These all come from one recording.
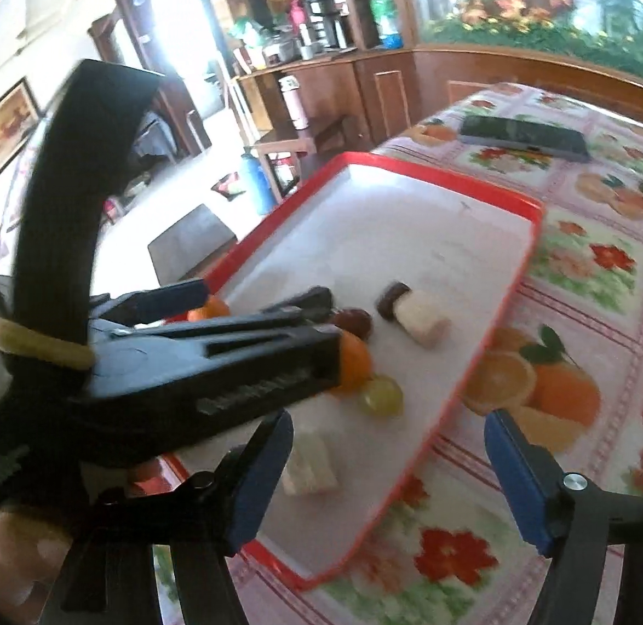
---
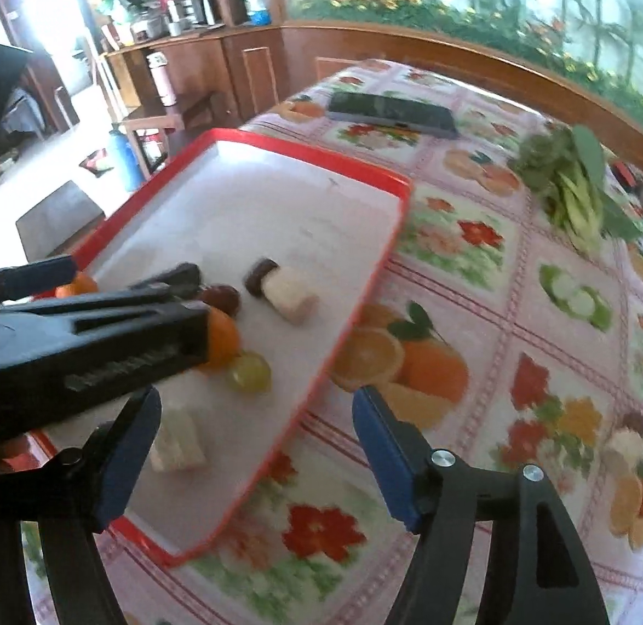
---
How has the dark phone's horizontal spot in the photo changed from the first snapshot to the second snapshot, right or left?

left

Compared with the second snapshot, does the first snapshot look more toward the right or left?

left

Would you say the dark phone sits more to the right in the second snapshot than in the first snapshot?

no

